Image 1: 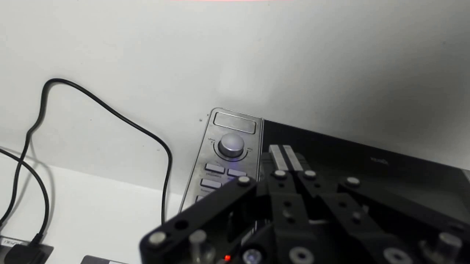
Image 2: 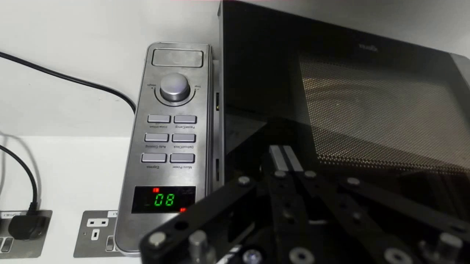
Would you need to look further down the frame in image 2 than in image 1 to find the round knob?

no

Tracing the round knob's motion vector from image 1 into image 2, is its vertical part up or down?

up

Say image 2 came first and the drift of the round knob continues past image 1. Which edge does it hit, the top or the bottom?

the bottom

